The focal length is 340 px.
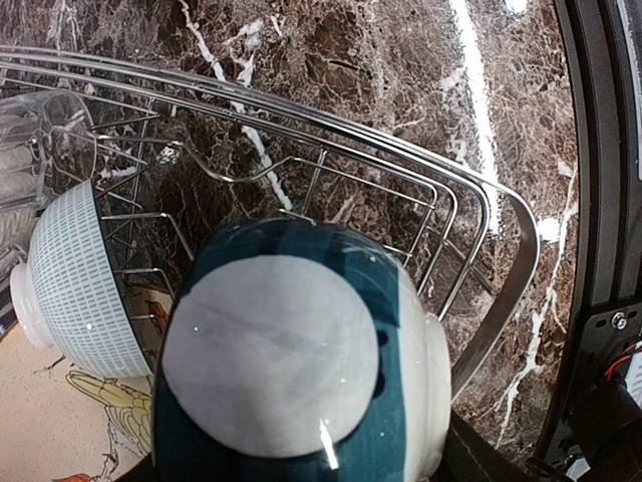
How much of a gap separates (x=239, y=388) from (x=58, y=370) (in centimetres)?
19.1

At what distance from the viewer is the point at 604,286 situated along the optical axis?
0.634ft

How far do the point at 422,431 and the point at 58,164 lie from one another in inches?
12.22

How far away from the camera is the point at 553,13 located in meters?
0.145

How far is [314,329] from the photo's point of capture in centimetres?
6.1

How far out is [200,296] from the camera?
0.066m

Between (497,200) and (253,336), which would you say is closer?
(253,336)

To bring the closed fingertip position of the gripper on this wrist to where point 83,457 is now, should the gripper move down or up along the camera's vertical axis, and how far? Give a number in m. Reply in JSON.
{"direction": "down", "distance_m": 0.062}

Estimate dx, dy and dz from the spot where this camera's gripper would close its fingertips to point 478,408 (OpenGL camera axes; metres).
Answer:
(0.138, -0.086, -0.151)

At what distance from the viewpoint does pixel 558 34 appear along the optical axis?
0.490 ft

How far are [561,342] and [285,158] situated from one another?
0.249 m

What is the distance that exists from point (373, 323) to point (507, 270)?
0.182m

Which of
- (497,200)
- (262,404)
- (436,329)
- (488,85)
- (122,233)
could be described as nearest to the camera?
(262,404)

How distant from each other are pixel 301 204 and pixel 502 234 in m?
0.130

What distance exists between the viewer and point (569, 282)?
0.651 ft

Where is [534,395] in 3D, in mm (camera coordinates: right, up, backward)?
(190, -131, -233)

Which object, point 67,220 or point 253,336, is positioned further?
point 67,220

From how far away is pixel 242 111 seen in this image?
0.652 ft

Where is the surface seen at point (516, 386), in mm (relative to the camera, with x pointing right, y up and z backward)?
(167, -118, -232)

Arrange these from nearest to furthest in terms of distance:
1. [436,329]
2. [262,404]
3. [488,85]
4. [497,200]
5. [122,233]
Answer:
[262,404] < [436,329] < [488,85] < [497,200] < [122,233]

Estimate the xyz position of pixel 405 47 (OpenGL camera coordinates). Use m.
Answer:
(0.054, 0.112, -0.172)

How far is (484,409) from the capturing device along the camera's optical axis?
243 millimetres

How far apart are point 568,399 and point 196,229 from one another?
0.336 metres

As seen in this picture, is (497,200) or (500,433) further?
(500,433)

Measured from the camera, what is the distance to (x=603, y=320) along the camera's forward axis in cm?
19.8

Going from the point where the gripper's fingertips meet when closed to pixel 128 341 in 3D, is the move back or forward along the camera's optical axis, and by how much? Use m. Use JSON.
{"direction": "forward", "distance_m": 0.036}

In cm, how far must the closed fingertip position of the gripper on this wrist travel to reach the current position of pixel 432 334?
4.4
